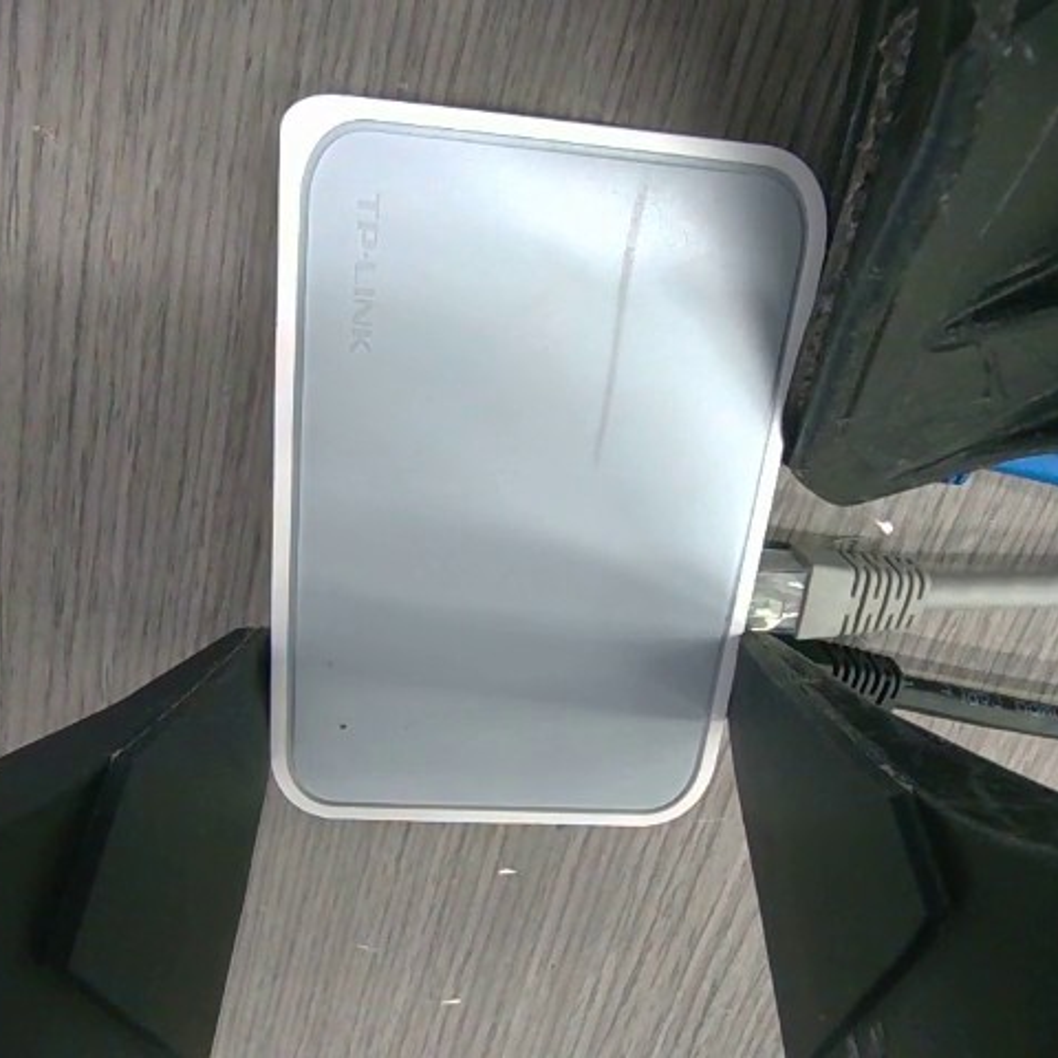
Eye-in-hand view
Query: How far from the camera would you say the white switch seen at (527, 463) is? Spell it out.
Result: Thirteen centimetres.
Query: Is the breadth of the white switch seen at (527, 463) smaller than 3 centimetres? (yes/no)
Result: No.
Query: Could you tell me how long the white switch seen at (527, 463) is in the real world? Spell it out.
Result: Ten centimetres.
